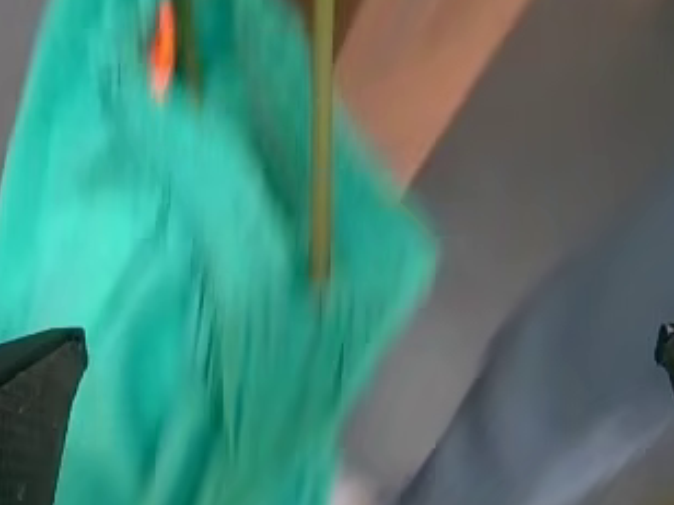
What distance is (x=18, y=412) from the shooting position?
0.084 m

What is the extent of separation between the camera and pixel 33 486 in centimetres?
8.9

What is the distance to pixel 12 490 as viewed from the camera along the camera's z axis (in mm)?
81

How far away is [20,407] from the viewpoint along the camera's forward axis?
85 mm
